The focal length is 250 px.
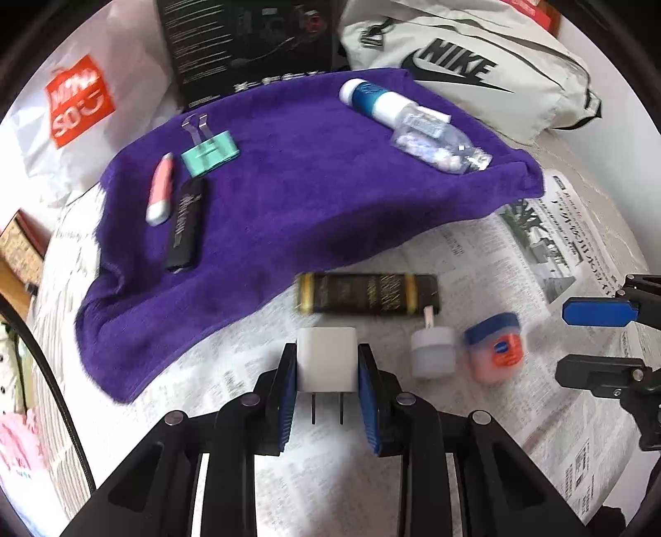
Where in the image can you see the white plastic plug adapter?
(326, 363)

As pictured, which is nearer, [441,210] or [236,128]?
[441,210]

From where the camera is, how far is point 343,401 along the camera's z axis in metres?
0.110

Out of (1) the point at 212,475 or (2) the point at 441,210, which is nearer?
(1) the point at 212,475

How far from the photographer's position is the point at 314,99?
21.9 cm

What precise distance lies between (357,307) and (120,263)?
0.475 feet

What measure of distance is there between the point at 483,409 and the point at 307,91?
314 millimetres

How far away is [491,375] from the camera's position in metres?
0.104

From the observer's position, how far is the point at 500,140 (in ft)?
0.531

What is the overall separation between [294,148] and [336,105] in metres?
0.095

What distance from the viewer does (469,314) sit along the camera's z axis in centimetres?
13.4

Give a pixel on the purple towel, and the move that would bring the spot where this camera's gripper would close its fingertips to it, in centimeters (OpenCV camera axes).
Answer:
[310,173], offset (-1.2, -11.8, 4.4)

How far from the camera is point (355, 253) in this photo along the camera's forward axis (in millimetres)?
138

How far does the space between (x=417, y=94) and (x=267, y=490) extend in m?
0.360

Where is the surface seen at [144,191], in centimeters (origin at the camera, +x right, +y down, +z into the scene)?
(-16.1, -8.5, 17.1)

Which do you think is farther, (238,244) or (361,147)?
(361,147)

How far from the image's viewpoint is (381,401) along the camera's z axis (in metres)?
0.078

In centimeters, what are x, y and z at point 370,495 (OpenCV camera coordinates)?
(2.2, 10.2, 9.2)

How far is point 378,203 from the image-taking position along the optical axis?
12.0 cm
